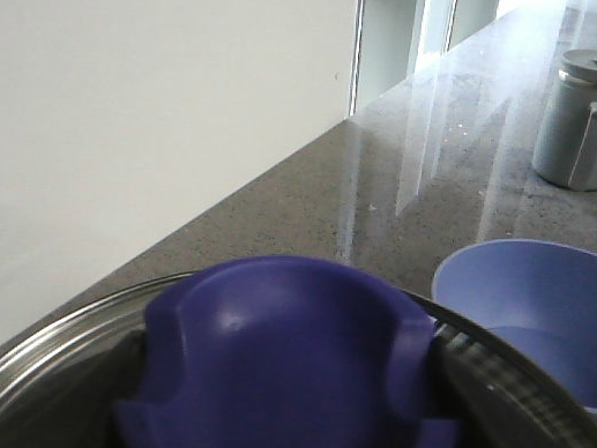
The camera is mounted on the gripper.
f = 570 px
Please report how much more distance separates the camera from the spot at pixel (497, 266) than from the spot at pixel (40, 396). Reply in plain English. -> Along the optical axis, the spot at pixel (497, 266) is offset behind the spot at pixel (40, 396) by 12.4 inches.
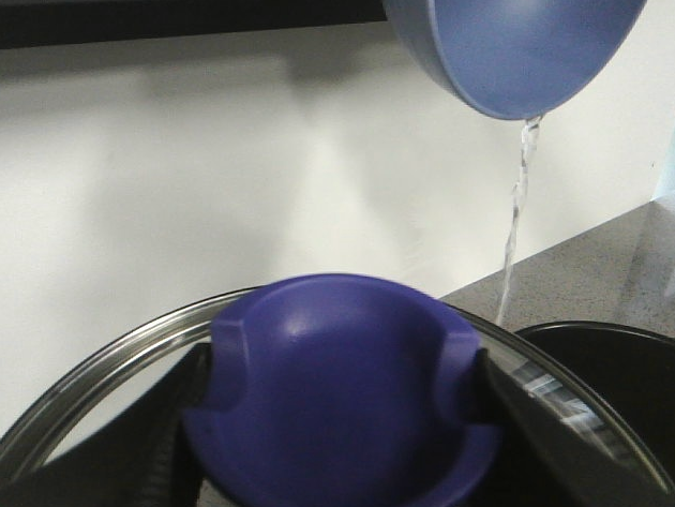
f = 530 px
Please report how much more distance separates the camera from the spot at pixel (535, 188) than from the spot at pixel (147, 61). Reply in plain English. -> Along the optical axis, the spot at pixel (535, 188) is offset behind the spot at pixel (147, 61) by 11.6 inches.
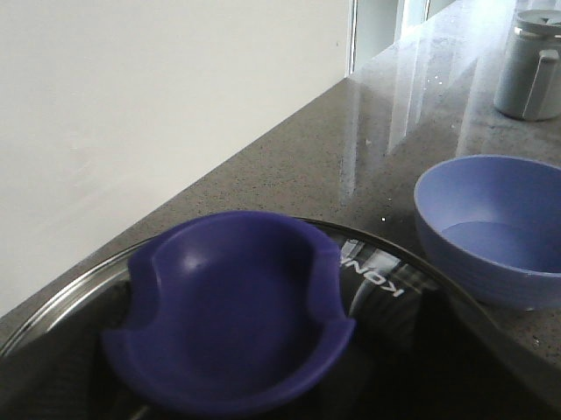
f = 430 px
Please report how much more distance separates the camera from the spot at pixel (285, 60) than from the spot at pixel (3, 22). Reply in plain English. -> Along the optical axis, the spot at pixel (285, 60) is offset behind the spot at pixel (3, 22) by 11.3 inches.
